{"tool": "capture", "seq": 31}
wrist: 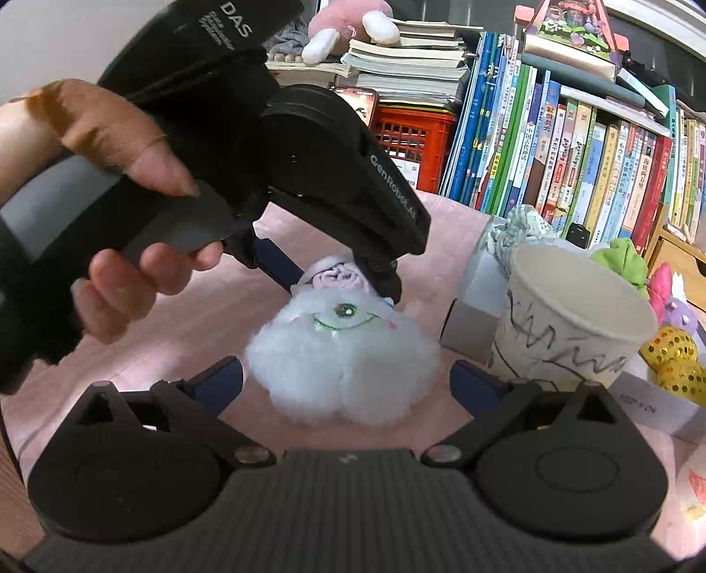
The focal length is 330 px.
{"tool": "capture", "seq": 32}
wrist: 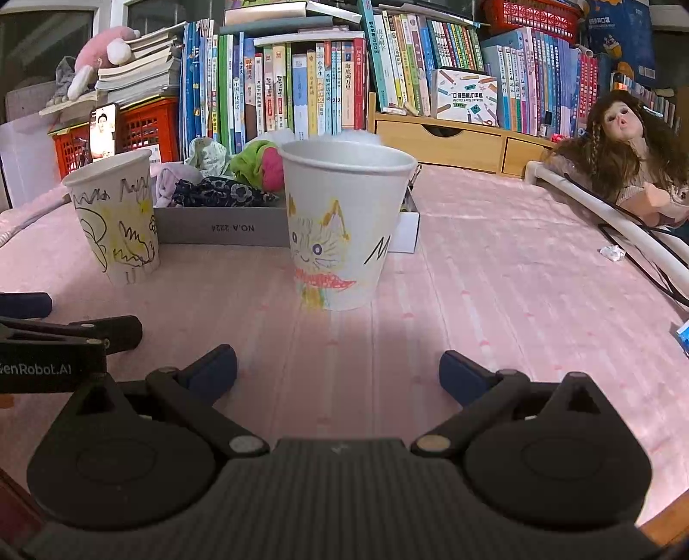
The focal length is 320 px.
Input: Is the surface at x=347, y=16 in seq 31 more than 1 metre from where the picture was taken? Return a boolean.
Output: False
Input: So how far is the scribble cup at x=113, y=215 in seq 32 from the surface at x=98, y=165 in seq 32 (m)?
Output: approx 0.068 metres
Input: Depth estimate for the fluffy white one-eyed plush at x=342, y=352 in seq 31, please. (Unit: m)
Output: Maybe 0.139 metres.
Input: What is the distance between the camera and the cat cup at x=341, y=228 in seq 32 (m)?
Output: 0.163 metres from the camera.
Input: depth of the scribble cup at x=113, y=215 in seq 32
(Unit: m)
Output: That's 0.177 metres.
